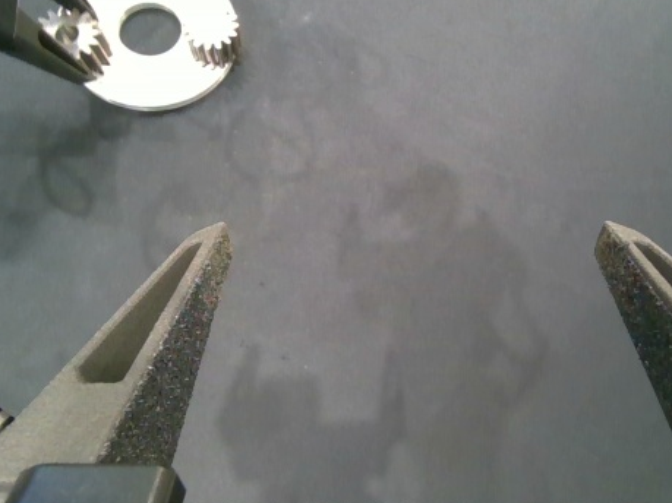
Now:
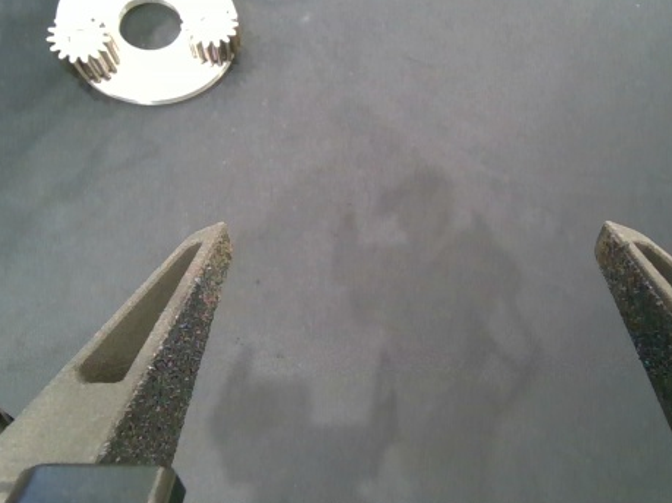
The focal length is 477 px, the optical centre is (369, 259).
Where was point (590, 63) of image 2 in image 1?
[594, 56]
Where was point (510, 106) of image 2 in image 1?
[513, 101]
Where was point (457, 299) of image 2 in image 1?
[462, 297]
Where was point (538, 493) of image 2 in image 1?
[546, 492]
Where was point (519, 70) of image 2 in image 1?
[521, 66]
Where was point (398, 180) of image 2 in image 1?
[401, 179]
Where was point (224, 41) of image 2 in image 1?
[225, 43]
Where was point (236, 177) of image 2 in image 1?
[238, 179]
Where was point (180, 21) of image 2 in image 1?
[180, 24]
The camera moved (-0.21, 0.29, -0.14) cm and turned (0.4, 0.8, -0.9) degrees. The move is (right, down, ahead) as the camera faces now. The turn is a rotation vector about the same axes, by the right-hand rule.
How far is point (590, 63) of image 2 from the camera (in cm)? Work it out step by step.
Same point in image 1: (594, 56)
Lens distortion: small
Without the rotation = (594, 56) rotated by (-0.4, -0.8, 0.9) degrees = (588, 65)
Shift in x = 588 - 590 = -2 px, too small to triangulate
Depth by eye ≈ 45.7 cm
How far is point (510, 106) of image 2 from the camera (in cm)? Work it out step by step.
Same point in image 1: (513, 101)
Lens distortion: small
Without the rotation = (513, 101) rotated by (-0.4, -0.8, 0.9) degrees = (508, 108)
Shift in x = 508 - 510 = -2 px, too small to triangulate
Depth by eye ≈ 43.1 cm
